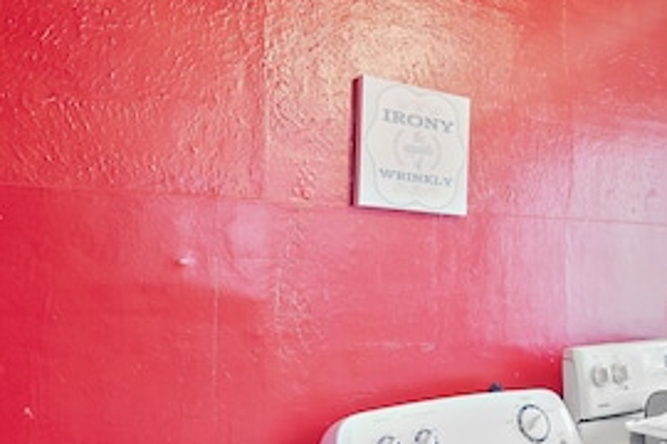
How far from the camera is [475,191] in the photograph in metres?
1.83

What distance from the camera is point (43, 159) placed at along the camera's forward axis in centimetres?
141

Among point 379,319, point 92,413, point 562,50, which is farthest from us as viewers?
point 562,50

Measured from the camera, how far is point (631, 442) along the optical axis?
1695mm

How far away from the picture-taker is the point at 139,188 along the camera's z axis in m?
1.47

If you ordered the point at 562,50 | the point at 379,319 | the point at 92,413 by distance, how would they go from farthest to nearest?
the point at 562,50 > the point at 379,319 > the point at 92,413

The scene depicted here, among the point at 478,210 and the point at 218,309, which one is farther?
the point at 478,210

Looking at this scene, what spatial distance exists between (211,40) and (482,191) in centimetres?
75

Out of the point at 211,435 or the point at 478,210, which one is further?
the point at 478,210

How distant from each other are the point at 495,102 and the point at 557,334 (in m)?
0.68

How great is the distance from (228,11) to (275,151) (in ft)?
0.99

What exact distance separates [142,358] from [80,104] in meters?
0.49

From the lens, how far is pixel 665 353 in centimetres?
188

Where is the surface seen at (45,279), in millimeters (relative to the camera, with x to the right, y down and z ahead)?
(-500, 112, 1398)

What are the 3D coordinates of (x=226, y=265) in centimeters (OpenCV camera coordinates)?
(-21, 9, 153)

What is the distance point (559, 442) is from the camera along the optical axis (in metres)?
1.54

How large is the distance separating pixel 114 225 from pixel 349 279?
50 centimetres

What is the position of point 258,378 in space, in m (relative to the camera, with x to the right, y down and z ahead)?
(-0.15, 0.34, 1.54)

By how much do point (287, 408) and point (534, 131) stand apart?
1.02 metres

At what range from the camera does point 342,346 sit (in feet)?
5.35

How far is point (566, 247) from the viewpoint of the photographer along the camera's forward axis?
1953 millimetres

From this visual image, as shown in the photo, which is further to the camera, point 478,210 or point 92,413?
point 478,210

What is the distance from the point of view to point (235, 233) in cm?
154
